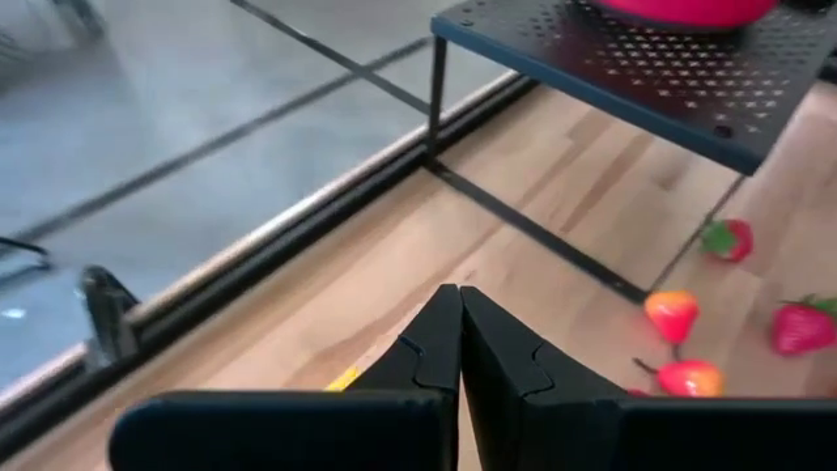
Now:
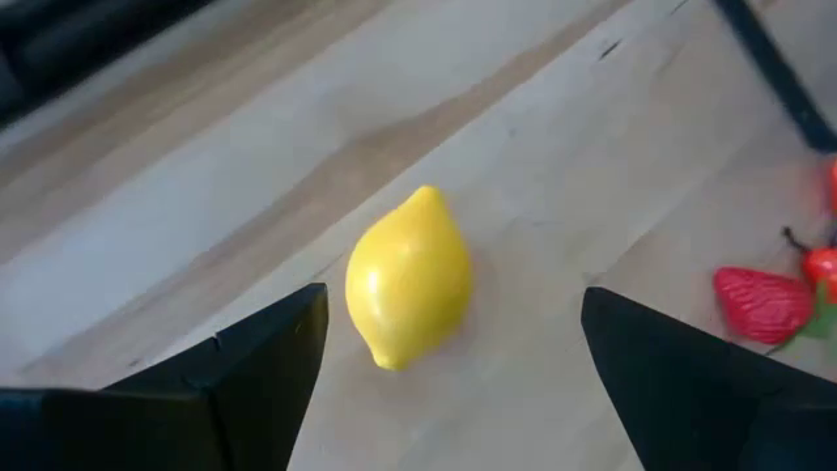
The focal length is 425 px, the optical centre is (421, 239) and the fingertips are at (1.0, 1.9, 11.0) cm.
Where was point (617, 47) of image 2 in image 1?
[475, 273]
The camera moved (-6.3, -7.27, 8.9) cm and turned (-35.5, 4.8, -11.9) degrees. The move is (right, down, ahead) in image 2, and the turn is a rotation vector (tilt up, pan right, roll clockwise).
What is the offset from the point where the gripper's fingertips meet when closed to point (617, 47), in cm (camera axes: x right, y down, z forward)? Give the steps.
Same point in image 1: (475, 273)
Lens distortion: small
Corrected for the turn = (475, 273) rotated by (35.5, -4.8, 11.9) degrees = (465, -4)
Parallax in x = 465 - 617 = -152 px
Pixels from centre = 465 - 421 = 44 px
Depth = (focal length * move right - pixels from centre * move ahead) / parallax = (425 * (-6.3) - 44 * 8.9) / (-152) = (-2677.5 - 391.6) / (-152) = -3069.1 / (-152) = 20.2 cm
Right of the camera ≈ 9.5 cm
Down from the camera ≈ -9.2 cm
From the fingertips = (right, down, depth) - fingertips = (9.5, -9.2, 20.2) - (1.0, 1.9, 11.0) = (8.5, -11.1, 9.2) cm
Is that point where the fingertips would close? no
